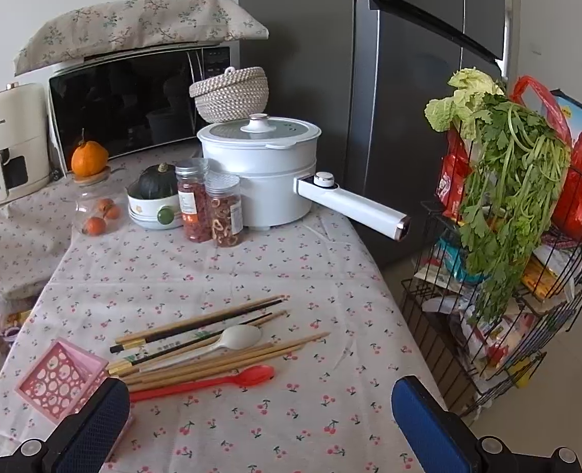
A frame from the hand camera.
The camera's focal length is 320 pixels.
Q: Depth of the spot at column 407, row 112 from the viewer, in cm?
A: It's 71.9 cm away.
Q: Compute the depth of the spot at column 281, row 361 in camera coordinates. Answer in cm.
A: The camera is 35.2 cm from the spot at column 281, row 361.
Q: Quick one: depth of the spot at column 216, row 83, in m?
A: 0.562 m from the camera.
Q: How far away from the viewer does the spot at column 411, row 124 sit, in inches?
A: It's about 29.4 in away.
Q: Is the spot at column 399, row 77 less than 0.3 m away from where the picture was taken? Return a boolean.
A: false
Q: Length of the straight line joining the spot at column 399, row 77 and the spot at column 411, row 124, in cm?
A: Around 14.1 cm.
